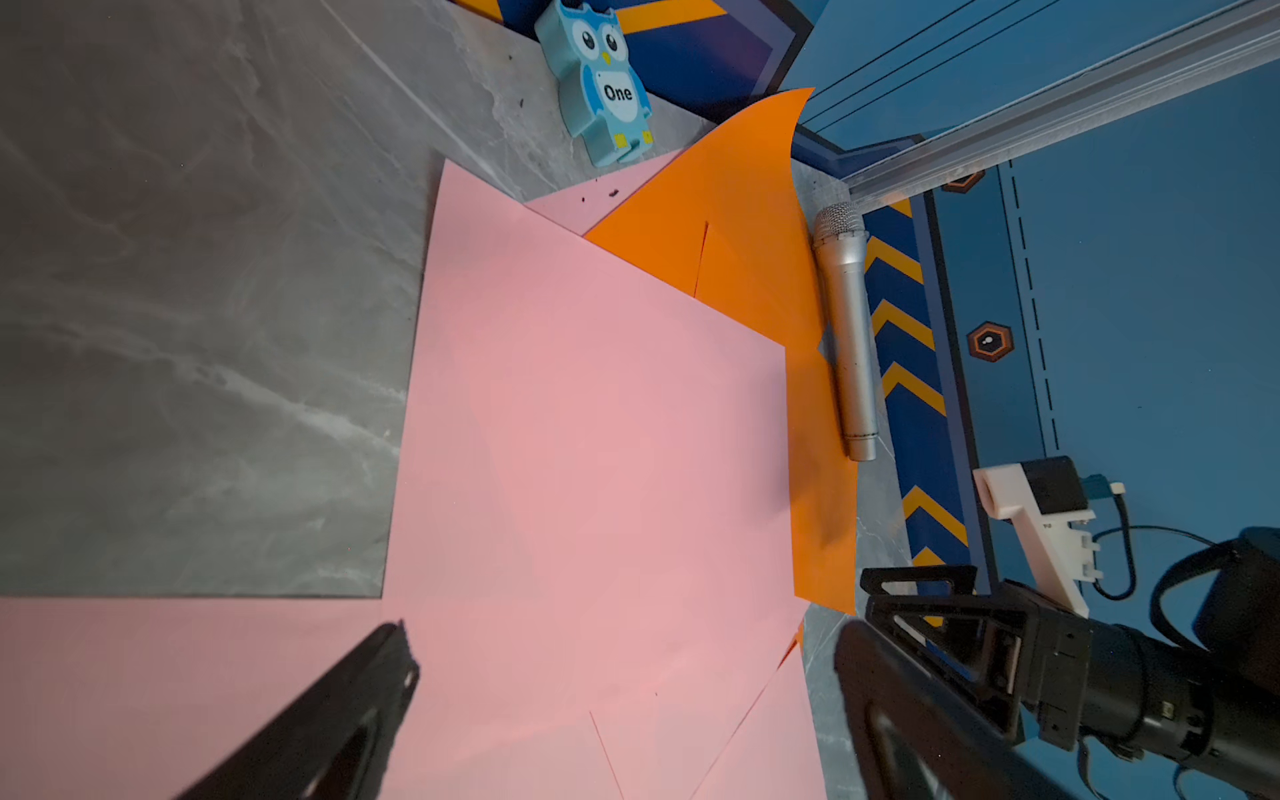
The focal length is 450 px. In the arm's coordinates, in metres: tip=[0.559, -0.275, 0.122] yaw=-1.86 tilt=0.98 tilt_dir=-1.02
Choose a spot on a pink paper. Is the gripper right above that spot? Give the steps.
Pink paper: at (575, 207)
Going straight down, the gripper lands at: (437, 584)
Error right in the image ~ 0.056 m
Error up in the image ~ 0.165 m
Image right, in the arm's axes = (cos(yaw), sin(yaw)) = (cos(-1.86), sin(-1.86)) = (-0.285, -0.958)
Image up, in the arm's axes = (-sin(yaw), cos(yaw)) = (0.958, -0.285)
Move = error right * image right + error up * image up = 0.056 * (-0.285, -0.958) + 0.165 * (0.958, -0.285) = (0.142, -0.101) m
New position = tip + move = (0.559, -0.275) + (0.142, -0.101) = (0.701, -0.376) m
Length of the move = sqrt(0.142**2 + (-0.101)**2) = 0.174 m
Lined up (within 0.02 m)? 0.174 >= 0.02, so no
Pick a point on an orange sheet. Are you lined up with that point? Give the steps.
Orange sheet: at (713, 229)
Going straight down, the gripper lands at: (437, 584)
Error right in the image ~ 0.179 m
Error up in the image ~ 0.202 m
Image right, in the arm's axes = (cos(yaw), sin(yaw)) = (cos(-1.86), sin(-1.86)) = (-0.285, -0.958)
Image up, in the arm's axes = (-sin(yaw), cos(yaw)) = (0.958, -0.285)
Move = error right * image right + error up * image up = 0.179 * (-0.285, -0.958) + 0.202 * (0.958, -0.285) = (0.143, -0.229) m
New position = tip + move = (0.559, -0.275) + (0.143, -0.229) = (0.702, -0.504) m
Length of the move = sqrt(0.143**2 + (-0.229)**2) = 0.270 m
Lined up (within 0.02 m)? 0.270 >= 0.02, so no
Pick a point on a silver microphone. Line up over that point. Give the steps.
Silver microphone: at (837, 226)
Going straight down, the gripper lands at: (437, 584)
Error right in the image ~ 0.337 m
Error up in the image ~ 0.256 m
Image right, in the arm's axes = (cos(yaw), sin(yaw)) = (cos(-1.86), sin(-1.86)) = (-0.285, -0.958)
Image up, in the arm's axes = (-sin(yaw), cos(yaw)) = (0.958, -0.285)
Move = error right * image right + error up * image up = 0.337 * (-0.285, -0.958) + 0.256 * (0.958, -0.285) = (0.149, -0.396) m
New position = tip + move = (0.559, -0.275) + (0.149, -0.396) = (0.708, -0.671) m
Length of the move = sqrt(0.149**2 + (-0.396)**2) = 0.423 m
Lined up already (within 0.02 m)? 0.423 >= 0.02, so no
